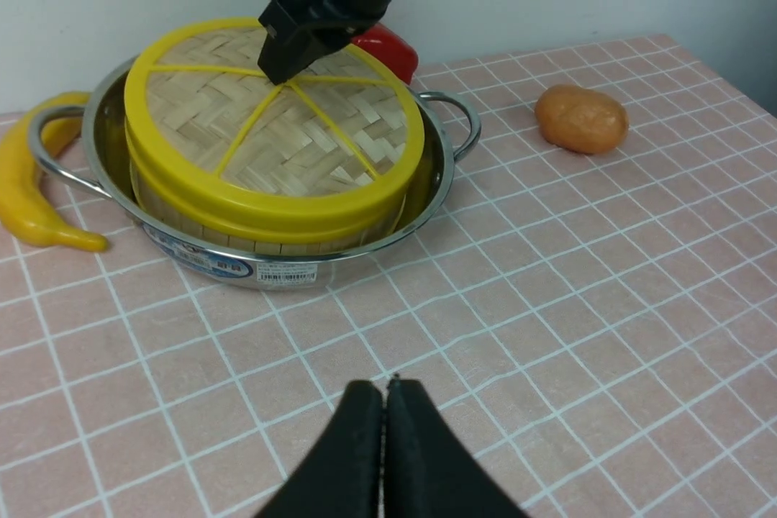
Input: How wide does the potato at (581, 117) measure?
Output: ~6.3 cm.
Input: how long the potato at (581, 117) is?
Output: ~9.4 cm.
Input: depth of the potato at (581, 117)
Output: ~64.0 cm.
